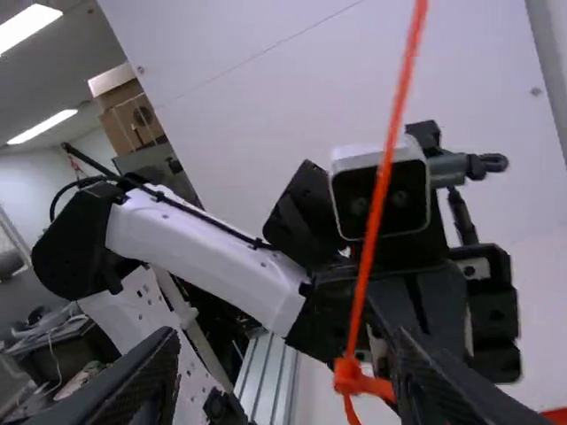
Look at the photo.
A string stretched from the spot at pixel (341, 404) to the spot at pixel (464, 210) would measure 18.5 in.
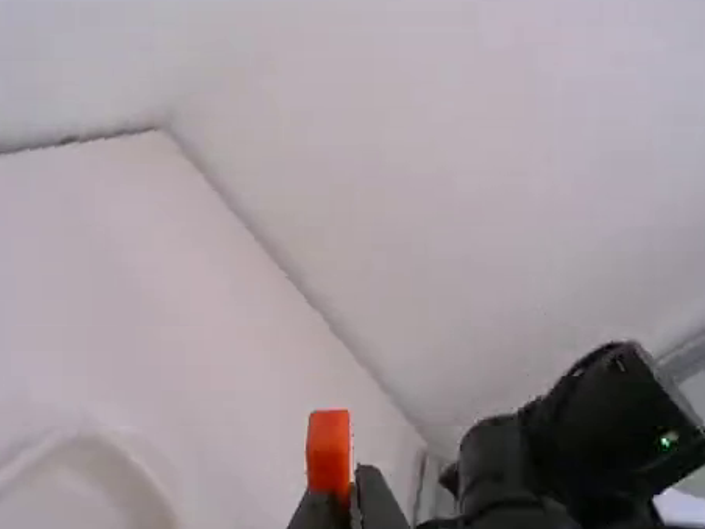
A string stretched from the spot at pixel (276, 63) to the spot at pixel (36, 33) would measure 17.3 in.
